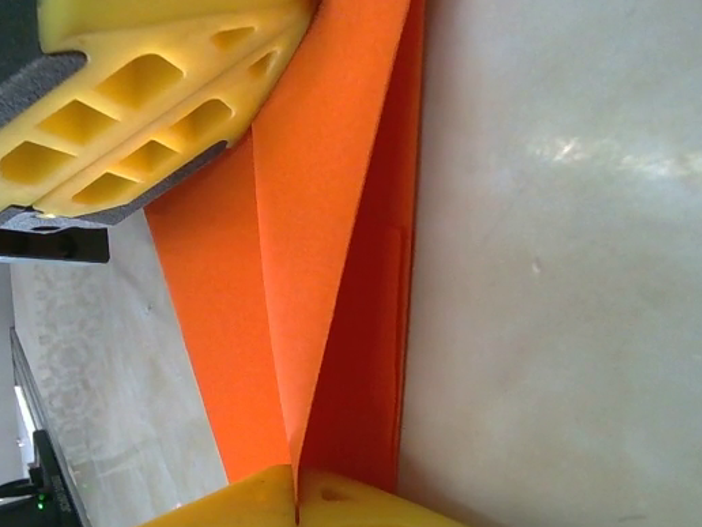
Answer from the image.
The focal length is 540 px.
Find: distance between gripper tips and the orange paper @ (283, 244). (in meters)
Roughly 0.04 m
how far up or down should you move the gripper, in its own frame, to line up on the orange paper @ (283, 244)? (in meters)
0.04 m up
